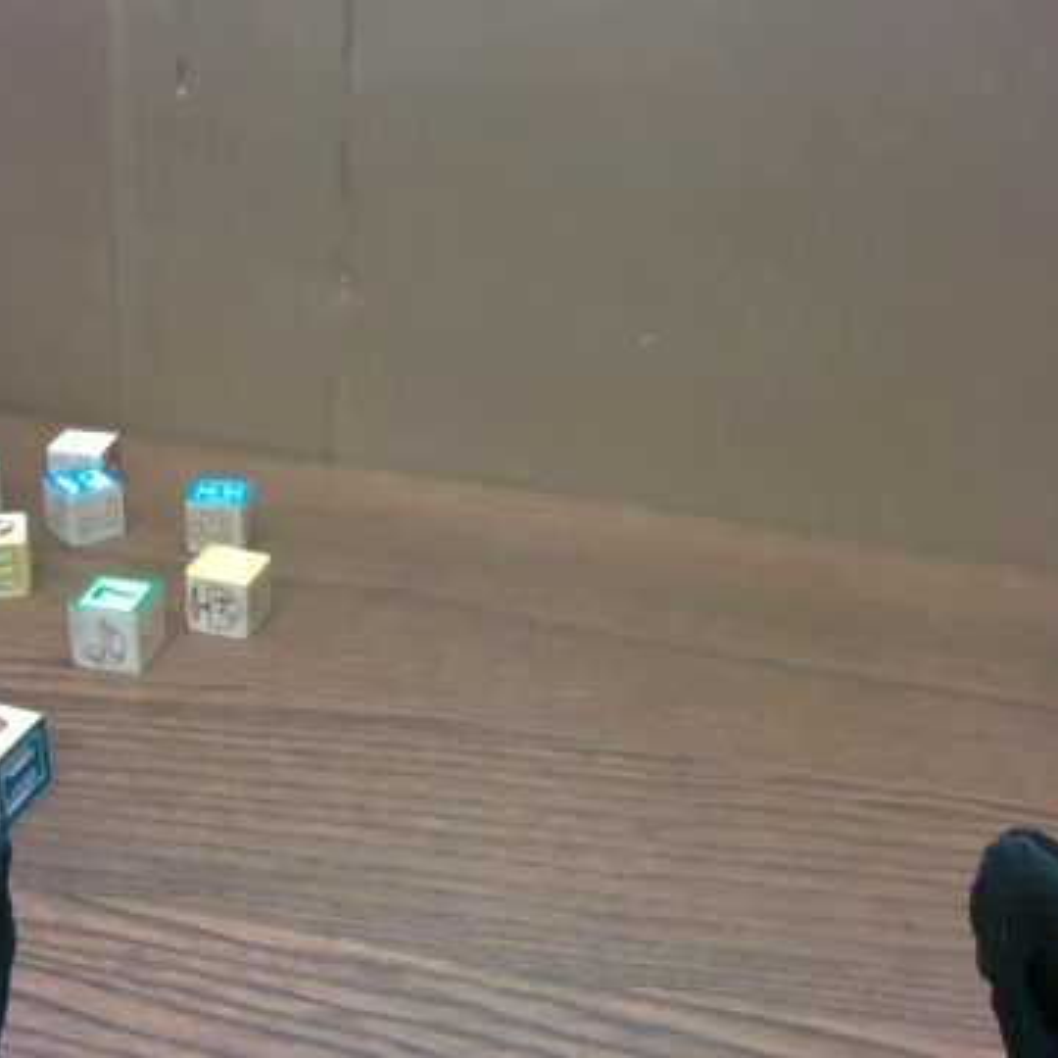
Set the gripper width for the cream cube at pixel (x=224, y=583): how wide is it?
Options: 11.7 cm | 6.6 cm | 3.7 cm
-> 3.7 cm
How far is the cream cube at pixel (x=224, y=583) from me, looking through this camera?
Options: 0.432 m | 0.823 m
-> 0.432 m
